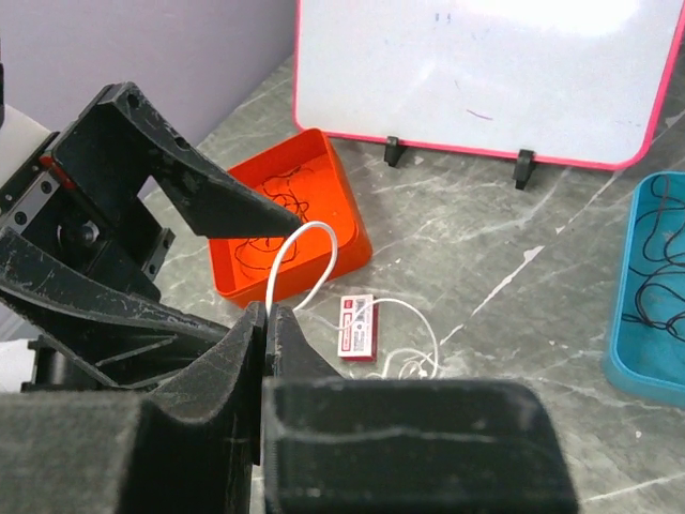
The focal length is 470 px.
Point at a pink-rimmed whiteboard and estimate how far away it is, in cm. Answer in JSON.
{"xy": [487, 77], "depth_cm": 48.3}
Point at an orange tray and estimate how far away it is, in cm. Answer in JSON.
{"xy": [295, 171], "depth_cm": 64.9}
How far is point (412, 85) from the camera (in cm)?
53.9
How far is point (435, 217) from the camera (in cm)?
53.3
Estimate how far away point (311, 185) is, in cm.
62.7
